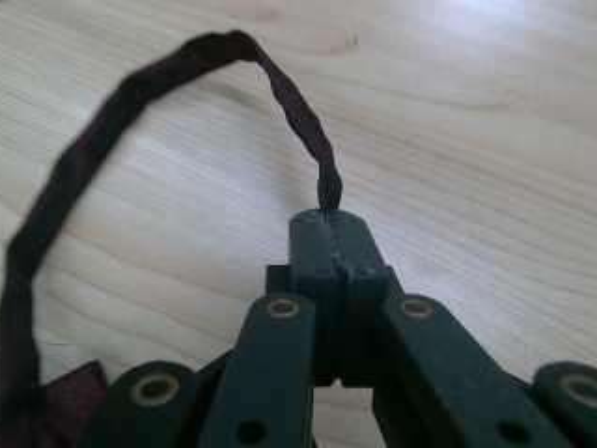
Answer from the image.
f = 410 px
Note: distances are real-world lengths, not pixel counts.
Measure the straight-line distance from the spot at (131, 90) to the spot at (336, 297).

11.9 centimeters.

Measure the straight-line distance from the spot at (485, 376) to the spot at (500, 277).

10.0 centimeters.

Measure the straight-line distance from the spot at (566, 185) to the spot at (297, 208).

10.2 centimeters.

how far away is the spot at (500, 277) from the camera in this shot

14.4 centimeters.

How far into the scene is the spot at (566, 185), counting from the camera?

15.4 centimeters.

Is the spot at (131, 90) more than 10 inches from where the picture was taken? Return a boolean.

False

